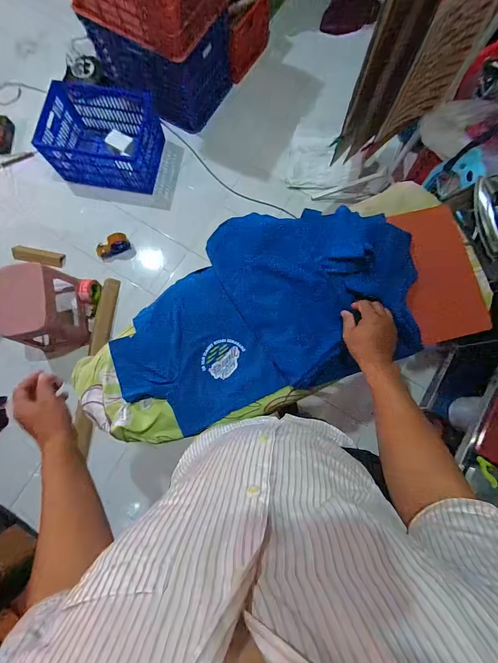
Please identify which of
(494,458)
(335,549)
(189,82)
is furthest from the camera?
(189,82)

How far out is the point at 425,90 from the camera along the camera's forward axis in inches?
36.85

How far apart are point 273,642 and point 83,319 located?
139.3 centimetres

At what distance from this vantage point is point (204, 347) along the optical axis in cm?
64.8

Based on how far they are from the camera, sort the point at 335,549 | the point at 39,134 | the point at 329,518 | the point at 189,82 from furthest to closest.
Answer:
the point at 189,82 > the point at 39,134 > the point at 329,518 > the point at 335,549

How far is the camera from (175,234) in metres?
1.414

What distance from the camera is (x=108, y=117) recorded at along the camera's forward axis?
142.5 centimetres

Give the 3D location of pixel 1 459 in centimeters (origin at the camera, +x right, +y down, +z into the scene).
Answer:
(-110.2, 56.9, 129.6)

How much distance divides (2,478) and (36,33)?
2209 mm

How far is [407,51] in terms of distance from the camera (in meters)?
0.780

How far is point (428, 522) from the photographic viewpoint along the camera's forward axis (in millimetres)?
333

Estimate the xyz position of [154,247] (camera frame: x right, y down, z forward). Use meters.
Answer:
(-0.462, -0.412, 1.429)

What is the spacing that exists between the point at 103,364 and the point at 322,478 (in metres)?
0.504

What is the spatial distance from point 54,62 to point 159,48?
73.9 cm

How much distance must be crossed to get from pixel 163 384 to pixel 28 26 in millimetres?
2142

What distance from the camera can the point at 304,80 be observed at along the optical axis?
1.363 metres

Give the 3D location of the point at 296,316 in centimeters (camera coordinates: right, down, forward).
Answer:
(10.4, -3.4, 63.6)

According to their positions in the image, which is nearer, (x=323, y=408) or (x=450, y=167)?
(x=450, y=167)

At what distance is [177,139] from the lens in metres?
1.455

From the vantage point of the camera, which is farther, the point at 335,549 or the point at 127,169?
the point at 127,169

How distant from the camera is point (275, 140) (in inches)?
56.58

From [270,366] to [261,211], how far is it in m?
1.004

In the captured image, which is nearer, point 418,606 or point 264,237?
point 418,606
